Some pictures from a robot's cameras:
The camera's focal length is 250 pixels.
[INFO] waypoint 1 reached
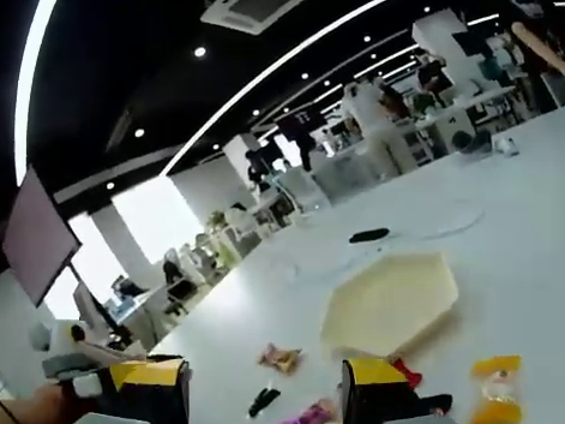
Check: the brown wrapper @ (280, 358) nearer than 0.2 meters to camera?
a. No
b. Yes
a

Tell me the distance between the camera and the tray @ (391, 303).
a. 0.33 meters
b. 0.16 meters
a

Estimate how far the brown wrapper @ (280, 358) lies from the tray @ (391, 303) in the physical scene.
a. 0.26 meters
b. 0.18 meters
b

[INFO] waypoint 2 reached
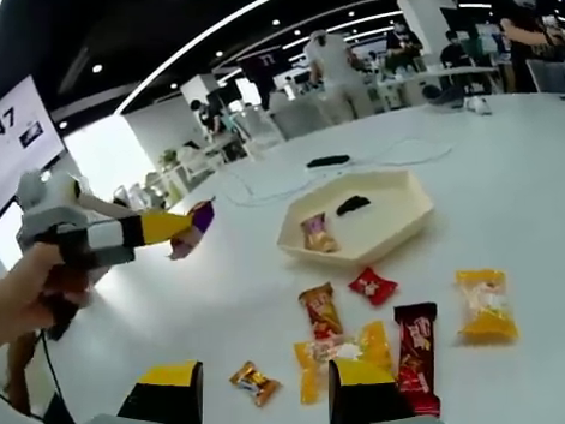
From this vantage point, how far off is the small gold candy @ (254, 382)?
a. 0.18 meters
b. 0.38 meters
a

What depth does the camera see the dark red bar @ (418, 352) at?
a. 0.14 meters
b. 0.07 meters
a

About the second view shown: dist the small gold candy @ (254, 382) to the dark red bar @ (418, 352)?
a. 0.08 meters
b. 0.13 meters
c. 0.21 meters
b

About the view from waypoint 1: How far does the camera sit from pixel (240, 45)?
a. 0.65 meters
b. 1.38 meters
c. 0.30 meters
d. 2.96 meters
d

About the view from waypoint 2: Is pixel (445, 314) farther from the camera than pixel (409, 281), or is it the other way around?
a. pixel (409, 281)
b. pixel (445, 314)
a

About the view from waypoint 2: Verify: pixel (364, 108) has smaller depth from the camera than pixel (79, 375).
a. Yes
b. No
b

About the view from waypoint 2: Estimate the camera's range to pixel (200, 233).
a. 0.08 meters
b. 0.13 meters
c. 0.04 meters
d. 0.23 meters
d

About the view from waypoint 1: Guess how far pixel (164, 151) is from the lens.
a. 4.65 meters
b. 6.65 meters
a

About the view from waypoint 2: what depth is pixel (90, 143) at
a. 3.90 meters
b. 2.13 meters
a

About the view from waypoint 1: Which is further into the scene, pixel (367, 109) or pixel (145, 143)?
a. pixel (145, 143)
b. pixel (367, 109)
a

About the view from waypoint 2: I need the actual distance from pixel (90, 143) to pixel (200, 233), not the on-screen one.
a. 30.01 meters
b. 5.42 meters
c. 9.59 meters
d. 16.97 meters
b

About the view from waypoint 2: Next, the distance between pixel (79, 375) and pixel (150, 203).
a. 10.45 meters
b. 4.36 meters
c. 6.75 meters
b

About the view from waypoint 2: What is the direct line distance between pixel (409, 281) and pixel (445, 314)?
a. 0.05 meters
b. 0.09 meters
a

